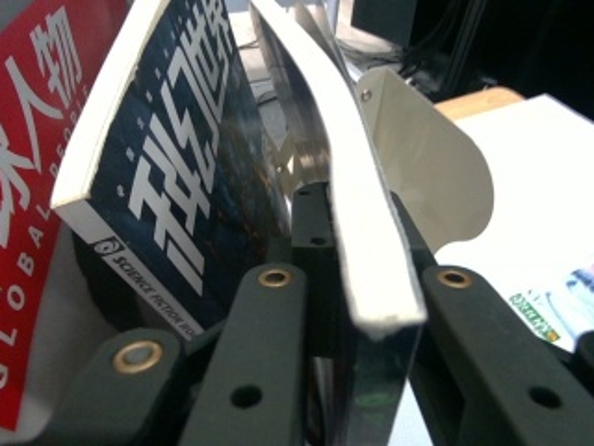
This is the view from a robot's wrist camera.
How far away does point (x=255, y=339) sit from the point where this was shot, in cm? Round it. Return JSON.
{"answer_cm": 6}
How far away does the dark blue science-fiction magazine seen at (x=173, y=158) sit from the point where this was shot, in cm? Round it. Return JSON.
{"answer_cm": 12}
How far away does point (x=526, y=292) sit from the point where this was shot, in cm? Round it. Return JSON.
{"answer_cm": 35}
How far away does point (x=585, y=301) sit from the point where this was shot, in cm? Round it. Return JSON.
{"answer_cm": 34}
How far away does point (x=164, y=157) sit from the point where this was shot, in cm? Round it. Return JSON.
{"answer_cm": 11}
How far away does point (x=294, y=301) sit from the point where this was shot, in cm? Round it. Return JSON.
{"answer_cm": 7}
